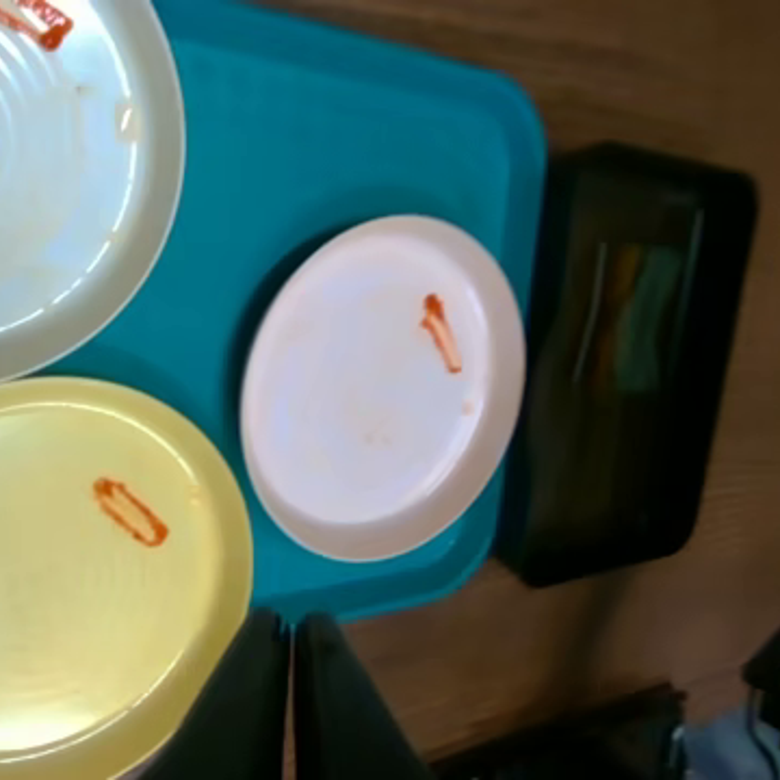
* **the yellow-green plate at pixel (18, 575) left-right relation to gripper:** left
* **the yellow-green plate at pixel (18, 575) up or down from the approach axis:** down
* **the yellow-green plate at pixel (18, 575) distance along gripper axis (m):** 0.167
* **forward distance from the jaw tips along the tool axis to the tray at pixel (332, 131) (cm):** 29.9
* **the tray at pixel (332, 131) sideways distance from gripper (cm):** 2.0 to the right
